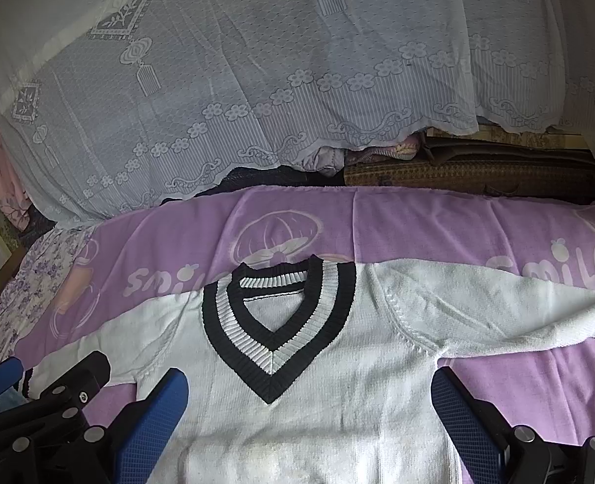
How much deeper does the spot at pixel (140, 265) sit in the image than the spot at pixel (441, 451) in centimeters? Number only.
34.4
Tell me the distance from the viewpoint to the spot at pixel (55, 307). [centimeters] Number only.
51.1
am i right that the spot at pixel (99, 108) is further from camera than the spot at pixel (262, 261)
yes
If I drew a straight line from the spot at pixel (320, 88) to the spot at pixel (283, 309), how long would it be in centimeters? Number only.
43.8
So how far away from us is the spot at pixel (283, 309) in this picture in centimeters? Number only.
38.7
